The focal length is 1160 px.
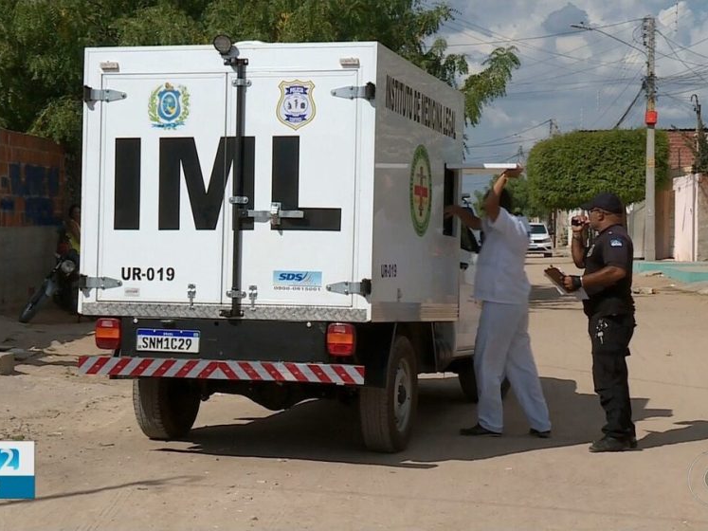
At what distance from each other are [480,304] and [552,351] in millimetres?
6344

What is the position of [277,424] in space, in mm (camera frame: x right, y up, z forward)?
(-659, -1363, 9961)

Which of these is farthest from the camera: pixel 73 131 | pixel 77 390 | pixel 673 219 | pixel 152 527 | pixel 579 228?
pixel 673 219

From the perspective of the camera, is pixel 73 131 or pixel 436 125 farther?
pixel 73 131

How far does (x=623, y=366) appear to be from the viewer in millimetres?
8723

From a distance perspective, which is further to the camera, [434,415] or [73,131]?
[73,131]

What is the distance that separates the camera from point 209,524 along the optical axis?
20.7ft

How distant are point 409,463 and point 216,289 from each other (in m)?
1.83

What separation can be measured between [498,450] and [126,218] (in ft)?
10.6

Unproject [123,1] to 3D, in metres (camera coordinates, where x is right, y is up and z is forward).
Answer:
(-3.95, 4.53, 19.89)

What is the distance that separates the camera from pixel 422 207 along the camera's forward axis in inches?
346

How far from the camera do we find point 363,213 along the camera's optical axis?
7.65 meters

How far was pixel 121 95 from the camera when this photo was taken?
806 cm

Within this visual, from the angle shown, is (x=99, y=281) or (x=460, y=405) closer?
(x=99, y=281)

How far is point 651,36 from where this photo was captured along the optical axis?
138ft

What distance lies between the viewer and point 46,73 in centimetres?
1895

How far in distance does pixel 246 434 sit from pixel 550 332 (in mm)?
9737

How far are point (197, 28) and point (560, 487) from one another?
1303cm

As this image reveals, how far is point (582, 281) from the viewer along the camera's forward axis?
28.4 ft

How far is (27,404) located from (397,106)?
451 centimetres

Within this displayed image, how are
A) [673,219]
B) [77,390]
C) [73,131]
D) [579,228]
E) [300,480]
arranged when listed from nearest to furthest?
1. [300,480]
2. [579,228]
3. [77,390]
4. [73,131]
5. [673,219]

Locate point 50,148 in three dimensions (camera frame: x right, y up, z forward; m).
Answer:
(-4.84, 1.87, 18.47)

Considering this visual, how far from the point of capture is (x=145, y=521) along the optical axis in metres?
6.36
